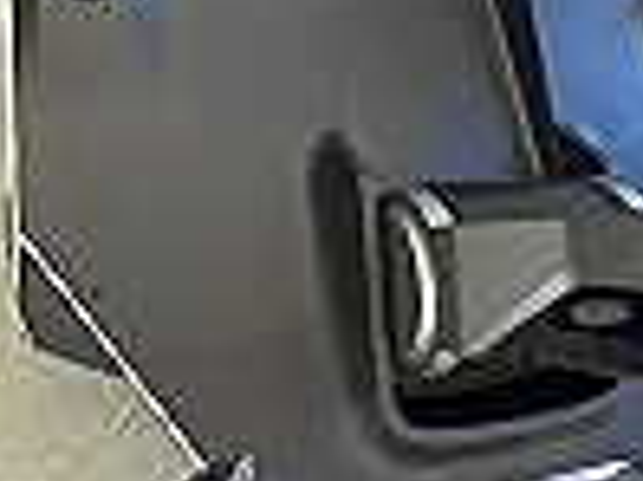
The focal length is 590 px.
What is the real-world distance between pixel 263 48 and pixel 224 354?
221mm

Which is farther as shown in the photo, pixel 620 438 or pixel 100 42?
pixel 620 438

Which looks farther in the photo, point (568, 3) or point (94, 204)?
point (568, 3)

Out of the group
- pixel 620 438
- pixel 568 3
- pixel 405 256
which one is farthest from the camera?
pixel 568 3

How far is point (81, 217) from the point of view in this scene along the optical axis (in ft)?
1.263

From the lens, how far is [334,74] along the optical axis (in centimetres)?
44.3

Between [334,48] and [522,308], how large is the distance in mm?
249

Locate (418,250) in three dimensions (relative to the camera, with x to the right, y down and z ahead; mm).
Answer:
(59, 6, 357)

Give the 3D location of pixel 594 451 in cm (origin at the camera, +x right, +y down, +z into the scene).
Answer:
(21.4, 16.5, 46.3)

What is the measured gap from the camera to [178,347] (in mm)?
387

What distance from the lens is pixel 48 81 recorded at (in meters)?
0.390

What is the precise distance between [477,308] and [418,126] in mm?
212

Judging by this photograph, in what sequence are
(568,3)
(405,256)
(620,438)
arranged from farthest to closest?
(568,3) → (620,438) → (405,256)

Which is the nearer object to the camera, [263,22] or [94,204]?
[94,204]

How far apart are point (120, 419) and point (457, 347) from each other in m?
0.509

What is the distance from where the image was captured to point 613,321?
0.985 feet

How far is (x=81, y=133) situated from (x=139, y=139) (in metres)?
0.037

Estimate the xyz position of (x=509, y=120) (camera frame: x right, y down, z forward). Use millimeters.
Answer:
(169, -108, 522)

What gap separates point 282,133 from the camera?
1.394 ft

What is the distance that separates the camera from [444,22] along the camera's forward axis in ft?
1.731

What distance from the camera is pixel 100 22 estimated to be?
1.320 ft

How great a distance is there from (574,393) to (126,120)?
386 millimetres

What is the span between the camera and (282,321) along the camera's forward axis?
15.92 inches
